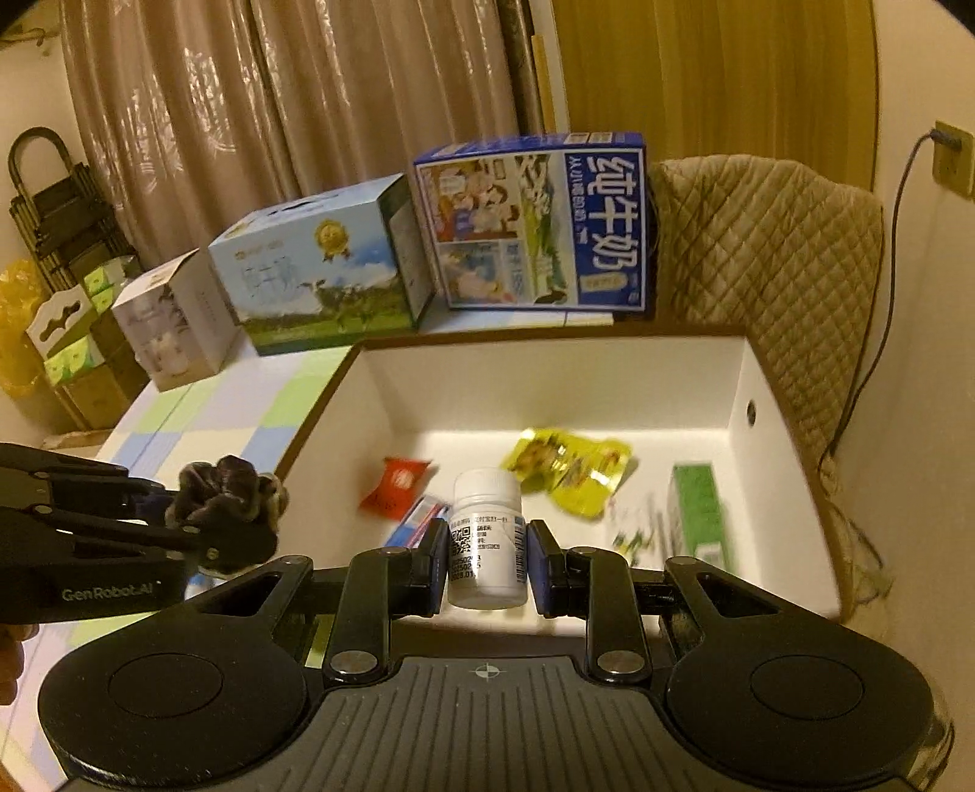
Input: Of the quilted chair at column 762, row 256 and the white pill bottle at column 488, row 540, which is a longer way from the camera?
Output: The quilted chair
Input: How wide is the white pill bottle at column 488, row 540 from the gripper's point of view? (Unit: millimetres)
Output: 21 millimetres
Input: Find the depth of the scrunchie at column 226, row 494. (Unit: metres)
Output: 0.178 metres
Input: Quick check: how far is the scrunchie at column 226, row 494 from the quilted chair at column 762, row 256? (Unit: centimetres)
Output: 66.3 centimetres
